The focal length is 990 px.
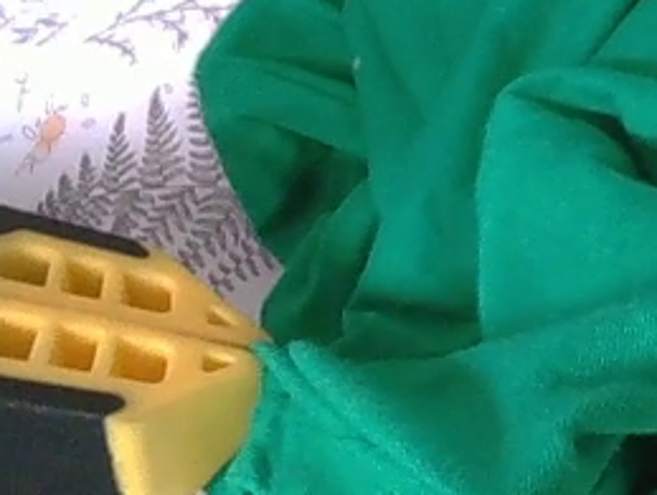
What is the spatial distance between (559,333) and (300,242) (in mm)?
162

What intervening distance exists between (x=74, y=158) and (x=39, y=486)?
23.5 centimetres

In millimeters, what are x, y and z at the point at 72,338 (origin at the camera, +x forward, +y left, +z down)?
(197, 47, 17)

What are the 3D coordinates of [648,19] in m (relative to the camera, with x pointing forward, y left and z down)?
(0.210, -0.071, -0.051)

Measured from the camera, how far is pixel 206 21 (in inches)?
15.54

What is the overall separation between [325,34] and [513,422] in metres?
0.188

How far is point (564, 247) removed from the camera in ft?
0.581

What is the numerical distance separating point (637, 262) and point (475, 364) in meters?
0.033

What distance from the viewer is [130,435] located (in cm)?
18.4

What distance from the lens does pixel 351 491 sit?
0.187 meters

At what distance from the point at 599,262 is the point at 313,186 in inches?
6.10

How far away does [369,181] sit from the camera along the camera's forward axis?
27.4 cm

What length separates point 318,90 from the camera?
305mm

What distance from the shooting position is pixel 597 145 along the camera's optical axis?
0.188 metres

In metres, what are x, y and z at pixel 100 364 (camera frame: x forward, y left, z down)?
(0.193, 0.041, 0.021)

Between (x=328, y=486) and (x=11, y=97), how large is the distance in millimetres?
301

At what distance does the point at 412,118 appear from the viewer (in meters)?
0.269

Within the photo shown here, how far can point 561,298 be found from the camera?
0.572 feet
